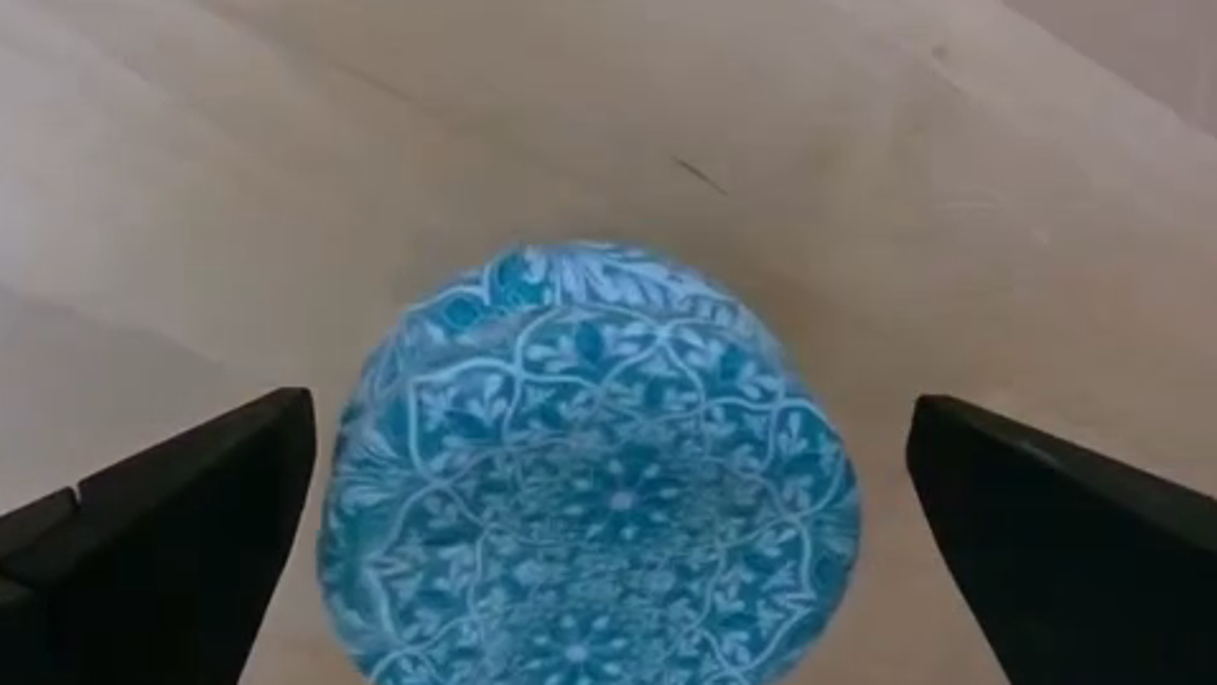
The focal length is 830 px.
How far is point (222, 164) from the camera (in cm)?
10.9
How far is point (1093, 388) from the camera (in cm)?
13.7
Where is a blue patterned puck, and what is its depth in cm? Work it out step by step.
Pixel: (586, 492)
Edges: (329, 487), (856, 487)
Span in the image = 856 − 329 = 527 px
Physical span ≈ 5.8 cm
Depth = focal length × physical span ÷ span in the image = 830 × 5.8 ÷ 527 = 9.1 cm
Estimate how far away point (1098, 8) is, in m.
0.112
